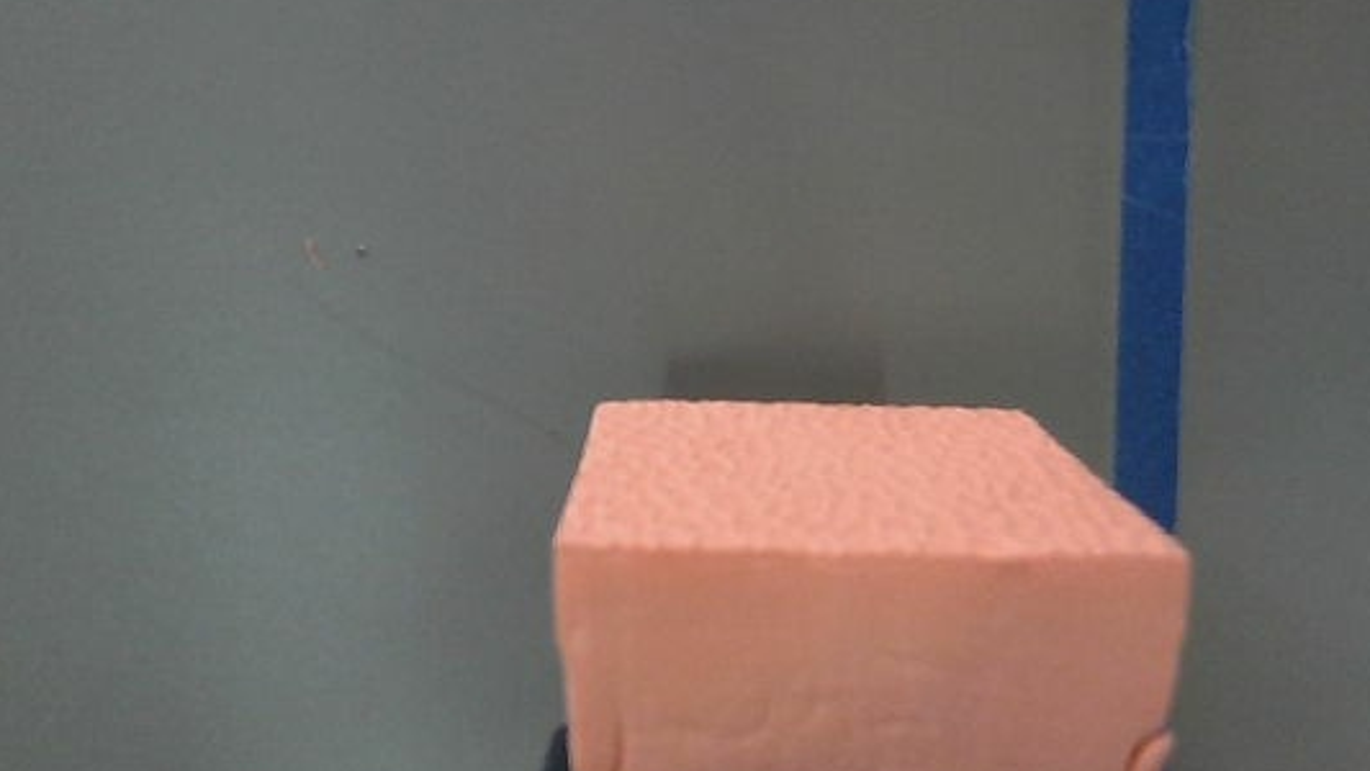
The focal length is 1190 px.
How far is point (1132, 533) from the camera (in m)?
0.122
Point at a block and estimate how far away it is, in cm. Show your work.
Location: (870, 641)
Edge pixels: (566, 684), (1173, 684)
Size in pixels = 1173 − 566 = 607 px
Actual size ≈ 6.0 cm
Distance from the camera = focal length × actual size ÷ size in pixels = 1190 × 6.0 ÷ 607 = 11.8 cm
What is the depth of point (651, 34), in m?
0.183
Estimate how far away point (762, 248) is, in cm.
18.5
